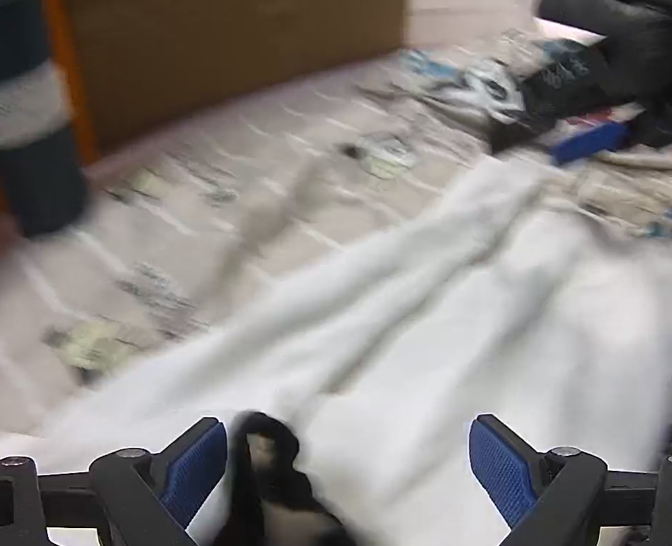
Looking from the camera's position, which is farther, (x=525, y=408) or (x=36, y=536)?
(x=525, y=408)

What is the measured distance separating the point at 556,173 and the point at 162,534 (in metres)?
0.375

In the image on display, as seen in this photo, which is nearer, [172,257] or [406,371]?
[406,371]

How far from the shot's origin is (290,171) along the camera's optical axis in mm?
341

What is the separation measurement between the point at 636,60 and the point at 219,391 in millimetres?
223

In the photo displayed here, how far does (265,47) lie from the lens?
20.28 inches

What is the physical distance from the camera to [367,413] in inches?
8.12

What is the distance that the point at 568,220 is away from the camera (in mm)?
315

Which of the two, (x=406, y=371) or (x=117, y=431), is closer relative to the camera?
(x=117, y=431)

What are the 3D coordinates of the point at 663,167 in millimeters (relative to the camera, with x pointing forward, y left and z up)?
(379, -272, 91)

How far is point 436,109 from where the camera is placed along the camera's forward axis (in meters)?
0.447

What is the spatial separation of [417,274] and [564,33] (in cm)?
73.1

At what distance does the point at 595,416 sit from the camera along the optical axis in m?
0.201

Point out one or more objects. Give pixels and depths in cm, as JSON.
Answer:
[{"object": "printed sheet", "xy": [205, 232], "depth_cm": 29.1}, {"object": "white garment", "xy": [420, 320], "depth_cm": 24.8}]

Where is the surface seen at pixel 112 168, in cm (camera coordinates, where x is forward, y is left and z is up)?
(41.6, 18.7, 8.9)

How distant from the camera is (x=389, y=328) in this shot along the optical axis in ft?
0.797

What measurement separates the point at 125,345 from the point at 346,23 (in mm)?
470

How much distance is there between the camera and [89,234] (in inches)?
13.42
